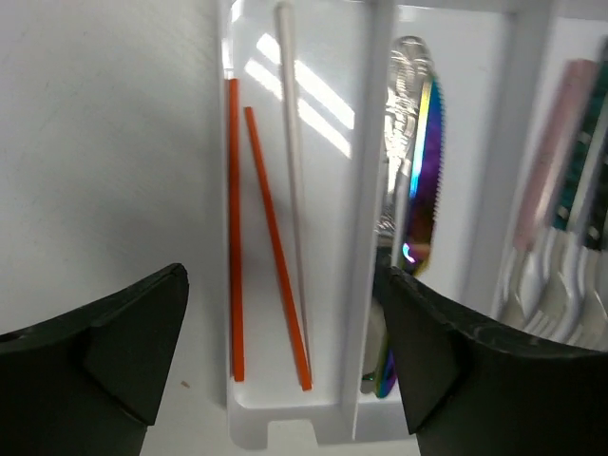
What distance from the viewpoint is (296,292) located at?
0.24 m

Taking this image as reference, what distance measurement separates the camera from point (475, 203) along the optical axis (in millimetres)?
242

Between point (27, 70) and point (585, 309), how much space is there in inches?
15.17

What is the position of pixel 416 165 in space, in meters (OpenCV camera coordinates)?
(0.073, -0.040, 0.227)

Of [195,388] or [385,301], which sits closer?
[385,301]

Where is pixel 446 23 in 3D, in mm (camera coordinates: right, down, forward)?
(84, -117, 207)

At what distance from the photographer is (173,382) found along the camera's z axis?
254mm

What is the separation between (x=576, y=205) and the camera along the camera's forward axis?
0.809 ft

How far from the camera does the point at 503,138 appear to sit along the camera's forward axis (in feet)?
0.74

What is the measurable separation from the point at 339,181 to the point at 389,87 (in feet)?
0.20

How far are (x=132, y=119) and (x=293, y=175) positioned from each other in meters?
0.10

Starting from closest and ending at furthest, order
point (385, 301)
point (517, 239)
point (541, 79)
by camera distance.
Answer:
1. point (385, 301)
2. point (541, 79)
3. point (517, 239)

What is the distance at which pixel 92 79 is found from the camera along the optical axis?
0.644 ft

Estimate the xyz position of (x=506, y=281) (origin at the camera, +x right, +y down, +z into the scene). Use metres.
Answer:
(0.146, 0.035, 0.257)

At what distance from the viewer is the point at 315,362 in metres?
0.26

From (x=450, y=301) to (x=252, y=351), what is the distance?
0.18 meters

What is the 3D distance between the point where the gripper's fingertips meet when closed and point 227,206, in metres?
0.09

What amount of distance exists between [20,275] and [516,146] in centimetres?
30.7

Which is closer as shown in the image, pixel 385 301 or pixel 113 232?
pixel 385 301

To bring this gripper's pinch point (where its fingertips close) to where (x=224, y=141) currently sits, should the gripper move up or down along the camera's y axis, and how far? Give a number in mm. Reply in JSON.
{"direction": "up", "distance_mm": 68}

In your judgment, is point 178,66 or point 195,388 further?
point 195,388

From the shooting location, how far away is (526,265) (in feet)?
0.84

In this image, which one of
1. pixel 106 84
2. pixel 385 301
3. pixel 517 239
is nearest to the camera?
pixel 385 301

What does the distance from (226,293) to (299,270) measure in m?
0.05

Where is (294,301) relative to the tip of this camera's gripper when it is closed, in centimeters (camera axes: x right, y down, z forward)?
(0.4, 2.9, 9.6)

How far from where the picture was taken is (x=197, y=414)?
26.4cm

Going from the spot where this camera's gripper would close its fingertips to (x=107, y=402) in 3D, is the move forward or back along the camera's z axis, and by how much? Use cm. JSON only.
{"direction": "back", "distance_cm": 6.1}
